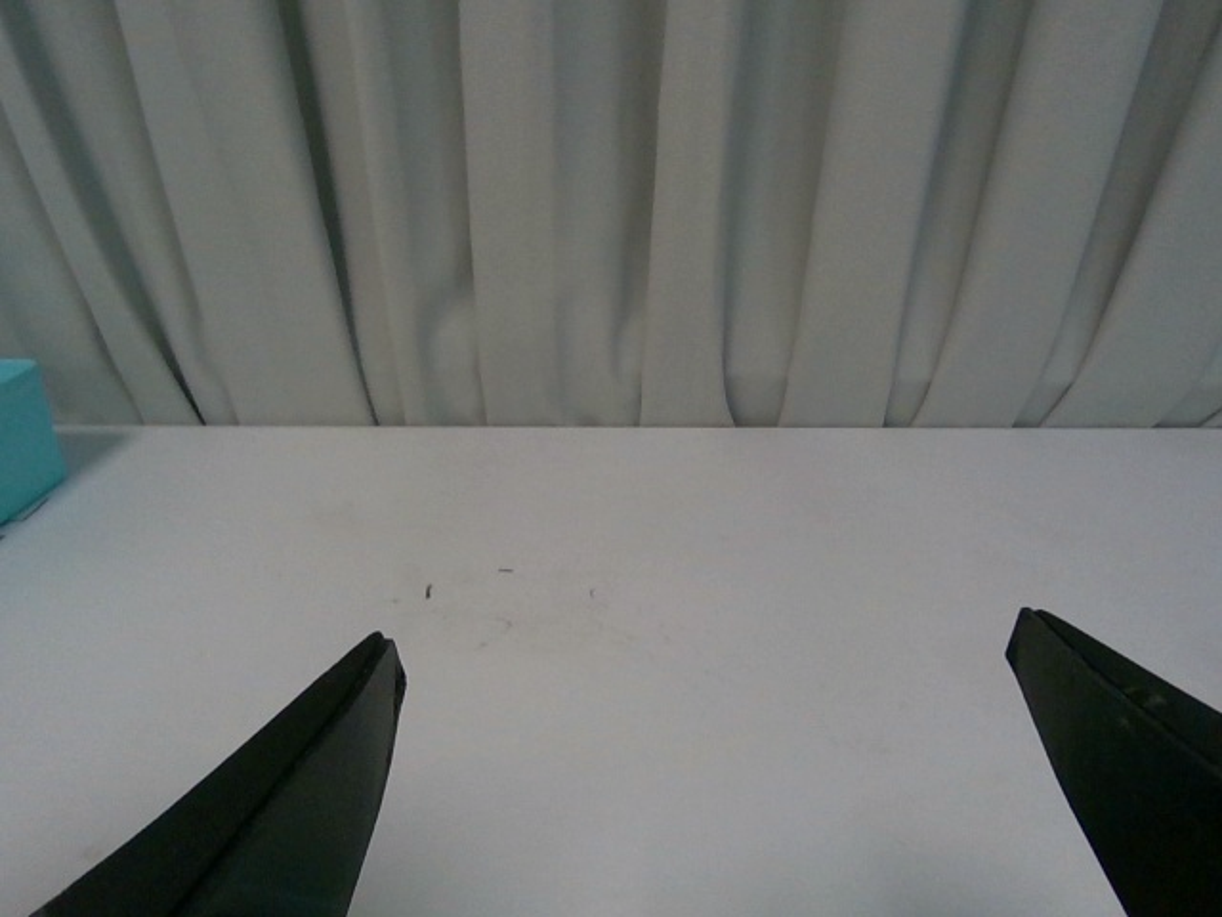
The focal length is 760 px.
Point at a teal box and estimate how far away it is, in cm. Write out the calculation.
Position in the image: (35, 469)
Opposite edges: (33, 362), (33, 505)
Apparent span = 505 − 362 = 143 px
Actual span ≈ 11.0 cm
Distance from the camera = focal length × actual span ÷ apparent span = 760 × 11.0 ÷ 143 = 58.5 cm
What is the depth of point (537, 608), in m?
0.490
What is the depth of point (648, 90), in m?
0.502
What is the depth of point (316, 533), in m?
0.545
